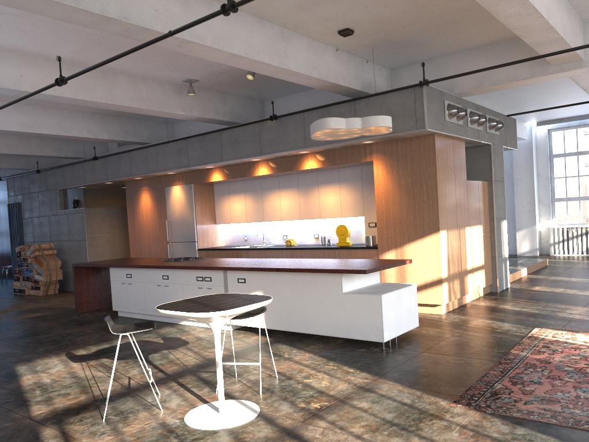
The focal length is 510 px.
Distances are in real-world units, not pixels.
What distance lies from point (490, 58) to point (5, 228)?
56.9 feet

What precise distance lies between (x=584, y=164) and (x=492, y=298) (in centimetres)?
817

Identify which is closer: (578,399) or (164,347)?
(578,399)

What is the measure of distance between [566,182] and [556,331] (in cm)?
1014

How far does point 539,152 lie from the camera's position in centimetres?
1538

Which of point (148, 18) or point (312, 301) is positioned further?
point (312, 301)

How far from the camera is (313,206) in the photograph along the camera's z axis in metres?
9.69

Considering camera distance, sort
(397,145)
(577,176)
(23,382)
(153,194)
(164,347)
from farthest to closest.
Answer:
1. (577,176)
2. (153,194)
3. (397,145)
4. (164,347)
5. (23,382)

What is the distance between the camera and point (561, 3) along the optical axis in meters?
5.78

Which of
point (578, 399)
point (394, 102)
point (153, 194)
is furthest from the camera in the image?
point (153, 194)

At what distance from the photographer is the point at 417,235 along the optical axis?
780 centimetres

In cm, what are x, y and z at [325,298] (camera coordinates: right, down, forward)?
(12, 82, 631)

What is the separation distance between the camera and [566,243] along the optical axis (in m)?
14.8

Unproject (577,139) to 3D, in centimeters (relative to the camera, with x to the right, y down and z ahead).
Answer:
(755, -267, 1471)

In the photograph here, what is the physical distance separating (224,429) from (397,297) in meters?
2.86

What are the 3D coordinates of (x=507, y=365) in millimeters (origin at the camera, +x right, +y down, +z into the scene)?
(1902, 1324, 5074)

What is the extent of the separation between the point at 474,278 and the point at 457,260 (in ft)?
2.68

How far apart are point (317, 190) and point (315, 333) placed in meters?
3.78

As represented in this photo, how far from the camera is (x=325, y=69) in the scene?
705 centimetres

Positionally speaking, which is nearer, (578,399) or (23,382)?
(578,399)

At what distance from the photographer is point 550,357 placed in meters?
5.24

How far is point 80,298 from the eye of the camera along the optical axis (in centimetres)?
990

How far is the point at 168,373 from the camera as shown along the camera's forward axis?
553cm
